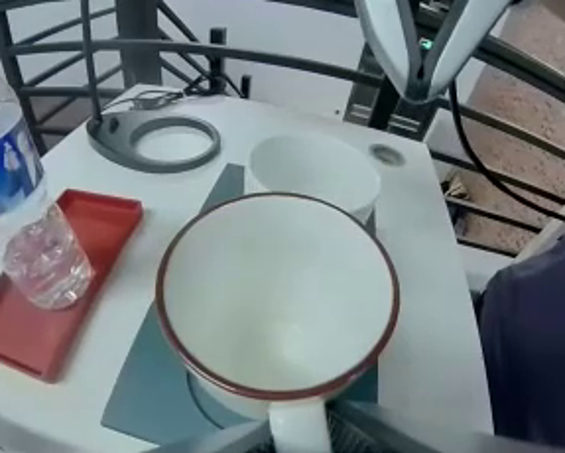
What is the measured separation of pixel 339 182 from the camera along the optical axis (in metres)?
0.197

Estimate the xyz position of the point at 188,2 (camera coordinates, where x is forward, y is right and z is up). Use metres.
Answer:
(2.937, -1.059, 2.524)

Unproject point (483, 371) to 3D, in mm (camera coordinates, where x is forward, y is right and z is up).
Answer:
(240, 201, -140)

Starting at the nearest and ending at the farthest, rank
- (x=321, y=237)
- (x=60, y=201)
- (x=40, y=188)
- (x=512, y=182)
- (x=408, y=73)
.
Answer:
1. (x=321, y=237)
2. (x=408, y=73)
3. (x=40, y=188)
4. (x=60, y=201)
5. (x=512, y=182)

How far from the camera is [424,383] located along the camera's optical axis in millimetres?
227

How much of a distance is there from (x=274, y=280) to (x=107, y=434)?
0.181 meters

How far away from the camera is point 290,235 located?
127 mm

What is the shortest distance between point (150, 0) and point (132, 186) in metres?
1.762

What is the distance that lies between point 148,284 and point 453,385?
0.989 feet

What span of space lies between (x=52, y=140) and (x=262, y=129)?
1203mm

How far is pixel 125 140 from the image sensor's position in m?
0.392

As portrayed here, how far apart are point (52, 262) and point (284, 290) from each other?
0.189 meters

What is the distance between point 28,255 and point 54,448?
0.142 meters

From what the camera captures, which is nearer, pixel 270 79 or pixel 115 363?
pixel 115 363

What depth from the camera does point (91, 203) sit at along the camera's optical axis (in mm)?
315

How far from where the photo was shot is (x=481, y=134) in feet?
12.005

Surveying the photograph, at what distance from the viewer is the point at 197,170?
15.43 inches

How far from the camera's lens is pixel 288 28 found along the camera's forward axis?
3125 millimetres

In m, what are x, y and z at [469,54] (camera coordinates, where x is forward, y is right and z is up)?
(0.136, 0.099, 0.096)

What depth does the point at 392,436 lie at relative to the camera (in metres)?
0.069

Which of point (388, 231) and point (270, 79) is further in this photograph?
point (270, 79)

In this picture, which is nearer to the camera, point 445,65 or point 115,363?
point 445,65

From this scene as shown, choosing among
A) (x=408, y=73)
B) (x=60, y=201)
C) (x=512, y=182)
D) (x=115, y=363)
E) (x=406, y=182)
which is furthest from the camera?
(x=512, y=182)
